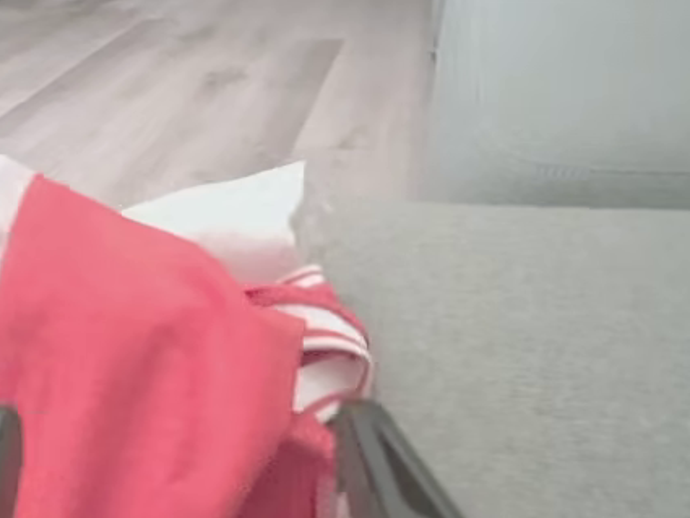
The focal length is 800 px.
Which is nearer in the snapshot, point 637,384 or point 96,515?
point 96,515

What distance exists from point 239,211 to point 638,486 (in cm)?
17.4

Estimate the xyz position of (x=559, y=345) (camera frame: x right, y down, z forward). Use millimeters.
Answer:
(81, 35, 331)

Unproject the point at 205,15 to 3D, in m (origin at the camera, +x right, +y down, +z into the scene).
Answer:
(-0.480, -0.828, 2.779)

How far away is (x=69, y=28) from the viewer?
8.644 ft

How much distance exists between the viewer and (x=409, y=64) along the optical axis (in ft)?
7.245

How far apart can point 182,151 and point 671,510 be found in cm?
146.8

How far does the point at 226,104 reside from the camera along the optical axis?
6.254ft

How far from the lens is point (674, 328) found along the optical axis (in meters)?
0.343

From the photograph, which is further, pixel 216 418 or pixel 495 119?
pixel 495 119

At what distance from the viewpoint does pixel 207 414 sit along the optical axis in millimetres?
183

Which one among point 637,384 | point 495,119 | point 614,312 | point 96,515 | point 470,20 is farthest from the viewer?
point 470,20

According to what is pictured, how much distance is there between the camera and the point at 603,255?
0.407 meters

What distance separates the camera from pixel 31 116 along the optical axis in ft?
5.952

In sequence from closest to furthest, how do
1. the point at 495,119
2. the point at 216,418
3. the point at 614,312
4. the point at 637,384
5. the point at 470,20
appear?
the point at 216,418 → the point at 637,384 → the point at 614,312 → the point at 495,119 → the point at 470,20

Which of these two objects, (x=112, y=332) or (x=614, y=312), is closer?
(x=112, y=332)

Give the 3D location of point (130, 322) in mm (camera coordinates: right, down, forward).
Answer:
(-52, 15, 189)

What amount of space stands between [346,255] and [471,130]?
1.192 ft

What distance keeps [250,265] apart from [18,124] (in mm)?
1648

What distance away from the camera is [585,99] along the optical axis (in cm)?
70.3

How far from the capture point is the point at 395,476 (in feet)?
0.303

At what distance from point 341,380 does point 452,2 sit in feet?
4.011

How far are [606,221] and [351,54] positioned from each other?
76.24 inches
